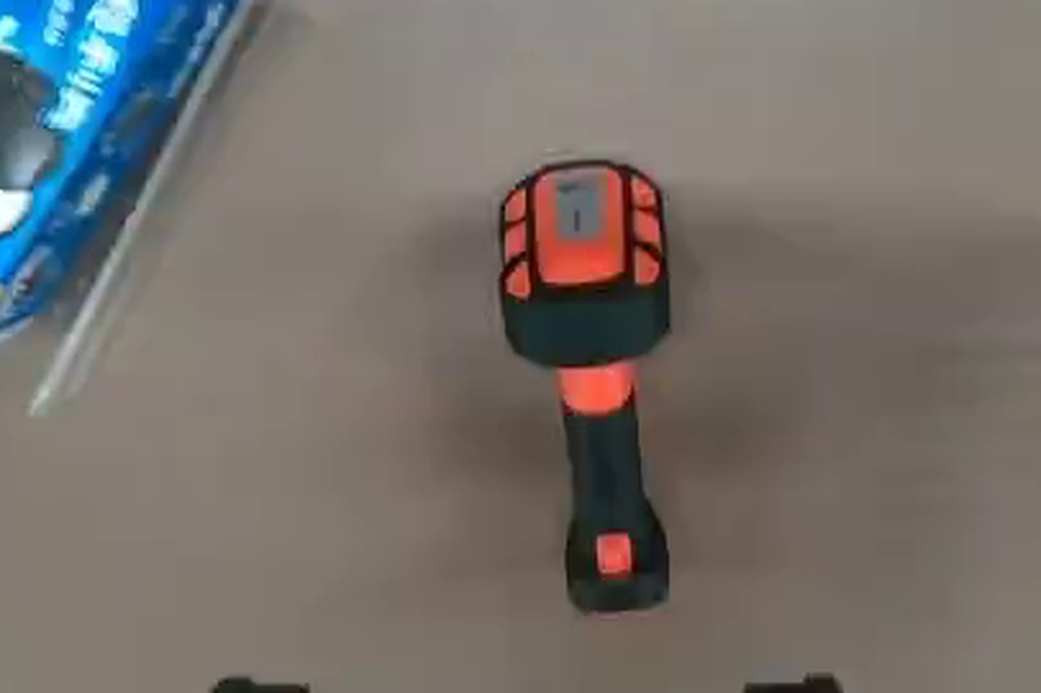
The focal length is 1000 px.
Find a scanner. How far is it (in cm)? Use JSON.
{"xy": [596, 376], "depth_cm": 40.3}
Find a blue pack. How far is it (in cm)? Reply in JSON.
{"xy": [37, 109], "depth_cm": 36.1}
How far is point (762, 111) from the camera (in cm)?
44.5
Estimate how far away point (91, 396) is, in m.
0.492
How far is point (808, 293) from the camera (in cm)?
47.3
